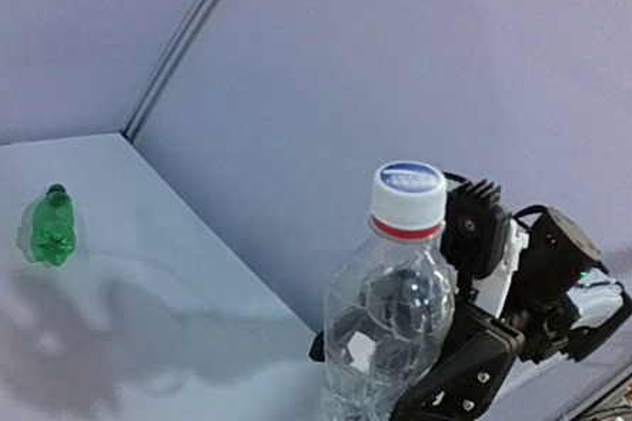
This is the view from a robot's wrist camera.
Towing the green bottle @ (53, 240) and the cap @ (408, 187) away from the lens together, is the cap @ (408, 187) the trailing one?
Yes.
If the green bottle @ (53, 240) and the cap @ (408, 187) were slid sideways until both sat on one line of sight from the camera, which would be hidden behind the other, the green bottle @ (53, 240) or the cap @ (408, 187)?
The green bottle.
Suppose this photo were printed on window glass so it reads correctly from indoors. Seen from outdoors, is the green bottle @ (53, 240) to the left or right of the cap @ (408, 187)?
Right.
To reach the green bottle @ (53, 240) from the image centre, should the gripper move away from or towards the image's left edge?
Towards.
